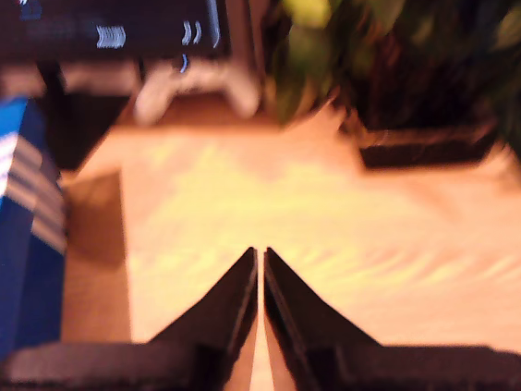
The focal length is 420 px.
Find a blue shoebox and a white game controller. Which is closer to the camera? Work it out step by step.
Blue shoebox: pixel (8, 208), depth ~ 26.7 cm
White game controller: pixel (168, 81), depth ~ 53.8 cm
Depths: 26.7 < 53.8
Closer: blue shoebox
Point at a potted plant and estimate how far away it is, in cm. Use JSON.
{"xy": [425, 34], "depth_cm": 35.9}
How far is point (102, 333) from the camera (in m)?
0.312
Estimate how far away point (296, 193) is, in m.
0.407
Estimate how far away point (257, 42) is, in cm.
48.8
